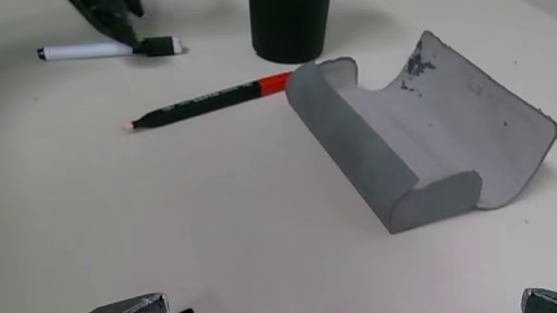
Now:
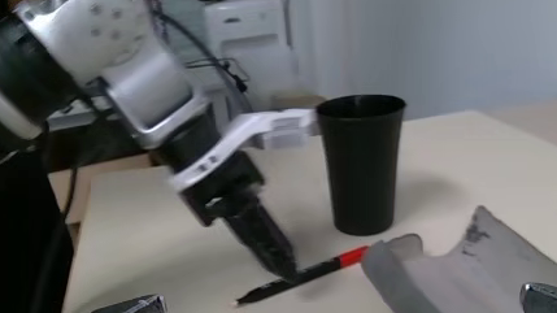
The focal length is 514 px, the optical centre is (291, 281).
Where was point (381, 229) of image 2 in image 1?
[307, 58]
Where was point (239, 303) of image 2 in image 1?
[135, 127]
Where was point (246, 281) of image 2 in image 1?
[144, 102]
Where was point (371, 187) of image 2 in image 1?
out of view
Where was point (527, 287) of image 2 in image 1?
on the gripper
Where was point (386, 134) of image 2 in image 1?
out of view
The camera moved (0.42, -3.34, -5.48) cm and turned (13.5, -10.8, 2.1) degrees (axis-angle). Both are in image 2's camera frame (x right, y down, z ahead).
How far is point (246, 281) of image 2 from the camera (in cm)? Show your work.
Match in image 1: (144, 102)
Lens distortion: small
Without the rotation = (144, 102) rotated by (-13.5, 10.8, -2.1) degrees = (246, 237)
Shift in y = 237 - 281 = -44 px
Pixels from centre = 237 - 281 = -44 px
Depth = (focal length × move down - pixels from centre × move ahead) / shift = (514 × (-3.34) - (-44) × (-5.48)) / (-44) = (-1716.76 - 241.12) / (-44) = -1957.88 / (-44) = 44.5 cm
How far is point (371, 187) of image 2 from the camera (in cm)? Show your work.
Match in image 1: out of view, so can't triangulate
Depth ≈ 45.8 cm
